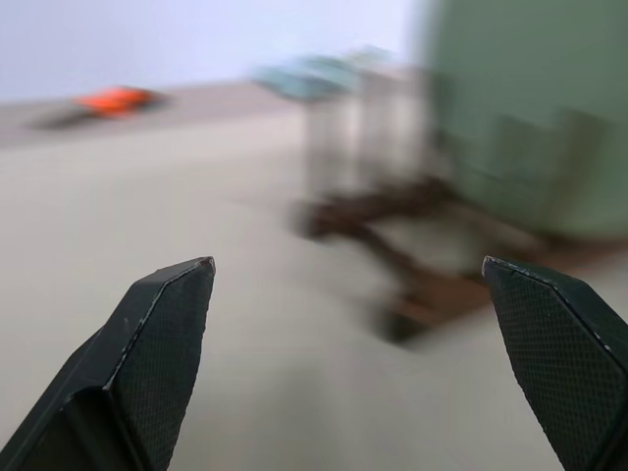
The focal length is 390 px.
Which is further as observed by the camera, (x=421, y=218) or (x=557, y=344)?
(x=421, y=218)

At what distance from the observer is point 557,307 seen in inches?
2.84

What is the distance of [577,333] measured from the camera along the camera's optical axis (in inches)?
2.63

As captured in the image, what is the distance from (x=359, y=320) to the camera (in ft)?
0.617

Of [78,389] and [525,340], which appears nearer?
[78,389]

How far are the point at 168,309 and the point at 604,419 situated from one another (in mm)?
76

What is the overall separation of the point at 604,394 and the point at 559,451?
0.69 inches

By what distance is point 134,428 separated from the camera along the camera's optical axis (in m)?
0.061

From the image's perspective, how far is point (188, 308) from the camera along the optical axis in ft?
0.274

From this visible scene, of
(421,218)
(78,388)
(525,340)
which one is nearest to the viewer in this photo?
(78,388)

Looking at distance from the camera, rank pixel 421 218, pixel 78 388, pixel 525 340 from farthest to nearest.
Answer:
pixel 421 218, pixel 525 340, pixel 78 388

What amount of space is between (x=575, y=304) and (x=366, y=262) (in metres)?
0.162

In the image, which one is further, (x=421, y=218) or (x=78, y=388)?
(x=421, y=218)

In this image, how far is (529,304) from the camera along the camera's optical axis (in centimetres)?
8.2

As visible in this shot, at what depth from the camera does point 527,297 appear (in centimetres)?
8.2

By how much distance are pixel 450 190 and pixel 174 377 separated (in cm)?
23.2

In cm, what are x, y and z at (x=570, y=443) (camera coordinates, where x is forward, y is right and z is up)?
(6.8, 4.5, -3.7)

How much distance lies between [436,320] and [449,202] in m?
0.119

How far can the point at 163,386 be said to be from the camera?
0.228ft

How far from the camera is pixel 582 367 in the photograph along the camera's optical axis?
0.215ft

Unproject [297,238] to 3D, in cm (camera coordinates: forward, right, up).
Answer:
(24.8, -1.1, -0.1)

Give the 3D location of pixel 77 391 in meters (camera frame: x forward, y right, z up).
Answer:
(0.055, -0.034, -0.022)
